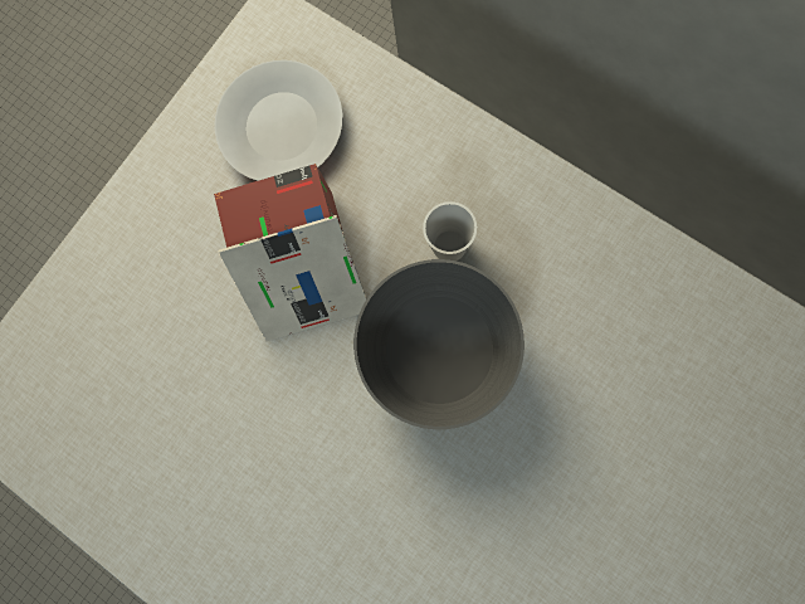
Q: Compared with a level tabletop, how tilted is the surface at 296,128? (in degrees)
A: 0 degrees
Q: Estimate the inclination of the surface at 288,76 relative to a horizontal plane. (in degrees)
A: 28 degrees
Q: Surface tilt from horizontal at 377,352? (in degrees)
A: 70 degrees
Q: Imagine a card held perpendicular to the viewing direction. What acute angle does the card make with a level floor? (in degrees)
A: 10 degrees
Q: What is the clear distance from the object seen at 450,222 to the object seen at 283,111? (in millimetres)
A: 178 mm
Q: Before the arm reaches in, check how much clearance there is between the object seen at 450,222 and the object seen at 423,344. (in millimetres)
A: 12 mm
